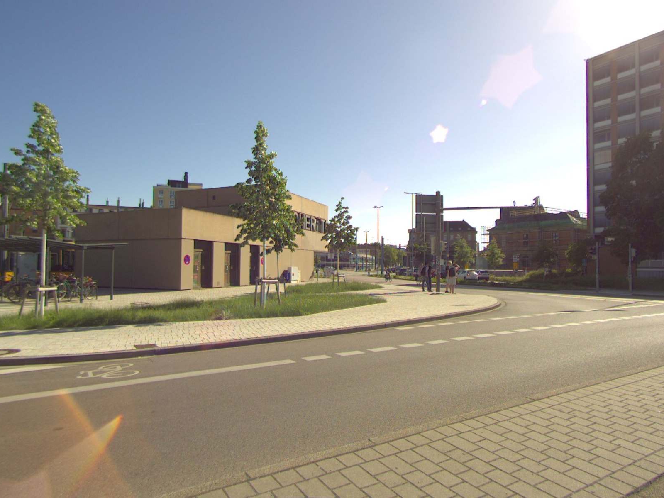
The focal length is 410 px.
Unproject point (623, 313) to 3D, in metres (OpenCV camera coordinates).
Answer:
(8.65, 1.84, 12.63)

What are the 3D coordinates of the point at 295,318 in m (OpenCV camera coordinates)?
(-0.97, 1.74, 10.64)

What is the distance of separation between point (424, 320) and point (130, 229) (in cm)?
1988

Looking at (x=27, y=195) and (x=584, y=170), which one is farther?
(x=584, y=170)

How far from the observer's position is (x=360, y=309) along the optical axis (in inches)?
508

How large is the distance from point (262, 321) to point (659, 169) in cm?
4881

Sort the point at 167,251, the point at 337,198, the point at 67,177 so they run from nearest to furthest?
the point at 67,177, the point at 167,251, the point at 337,198

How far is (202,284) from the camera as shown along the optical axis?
24746 mm

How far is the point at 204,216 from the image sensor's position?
24818 millimetres

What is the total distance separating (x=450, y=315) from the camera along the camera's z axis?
12.3 metres

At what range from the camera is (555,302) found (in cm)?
1650

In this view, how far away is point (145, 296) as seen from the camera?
61.7 feet

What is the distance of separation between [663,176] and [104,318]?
51421 mm

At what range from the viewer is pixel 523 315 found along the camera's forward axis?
38.9 feet

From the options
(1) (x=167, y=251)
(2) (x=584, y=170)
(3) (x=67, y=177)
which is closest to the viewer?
(3) (x=67, y=177)

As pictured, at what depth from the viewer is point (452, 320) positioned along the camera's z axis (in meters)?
10.9

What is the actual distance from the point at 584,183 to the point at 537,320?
3070 inches

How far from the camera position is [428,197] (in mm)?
27061

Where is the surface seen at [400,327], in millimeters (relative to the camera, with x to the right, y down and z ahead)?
(1607, 1791, 9807)

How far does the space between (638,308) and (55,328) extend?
17258 millimetres

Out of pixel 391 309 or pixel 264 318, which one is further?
pixel 391 309

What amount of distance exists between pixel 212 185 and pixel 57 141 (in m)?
21.9

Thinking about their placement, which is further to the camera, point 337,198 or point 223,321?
point 337,198
